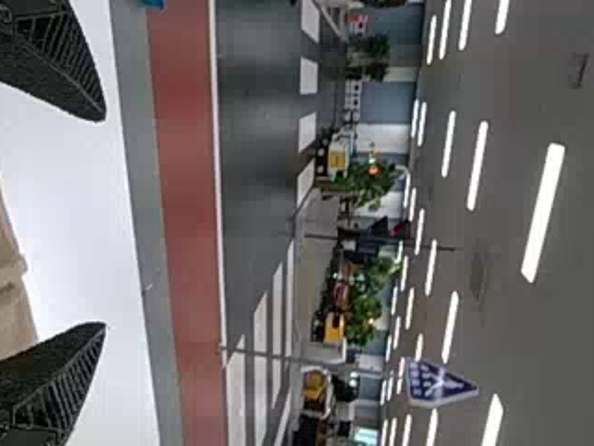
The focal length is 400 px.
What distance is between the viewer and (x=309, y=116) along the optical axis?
7367 millimetres

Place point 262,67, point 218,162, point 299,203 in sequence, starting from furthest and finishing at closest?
point 299,203 > point 262,67 > point 218,162

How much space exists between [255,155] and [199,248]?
61.48 inches

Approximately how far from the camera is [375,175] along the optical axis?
30.071ft

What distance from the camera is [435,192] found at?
30.702 feet

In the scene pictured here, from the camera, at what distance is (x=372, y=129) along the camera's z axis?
1471.6 cm

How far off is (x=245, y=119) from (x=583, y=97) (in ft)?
9.032

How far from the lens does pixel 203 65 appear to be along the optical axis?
2.731m

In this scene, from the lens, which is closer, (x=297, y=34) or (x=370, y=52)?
(x=297, y=34)

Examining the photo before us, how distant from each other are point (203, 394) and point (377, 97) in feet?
43.150

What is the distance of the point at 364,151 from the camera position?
14.960m

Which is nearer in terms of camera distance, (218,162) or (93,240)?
(93,240)

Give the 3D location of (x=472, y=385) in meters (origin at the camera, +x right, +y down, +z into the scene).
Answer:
(1.276, 1.190, 3.044)

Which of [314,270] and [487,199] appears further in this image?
[314,270]

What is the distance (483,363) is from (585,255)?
2562 mm

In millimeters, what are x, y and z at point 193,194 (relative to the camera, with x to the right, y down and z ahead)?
(-714, -199, 2728)

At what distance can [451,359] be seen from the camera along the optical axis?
6.719 meters

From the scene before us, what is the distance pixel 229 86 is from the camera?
3256 millimetres

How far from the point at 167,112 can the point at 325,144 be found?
7.384m

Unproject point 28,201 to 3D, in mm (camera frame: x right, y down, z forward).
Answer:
(-258, -21, 364)

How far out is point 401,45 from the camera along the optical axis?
13760 millimetres

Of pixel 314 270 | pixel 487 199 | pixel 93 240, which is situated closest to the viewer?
pixel 93 240

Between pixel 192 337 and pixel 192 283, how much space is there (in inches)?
16.26
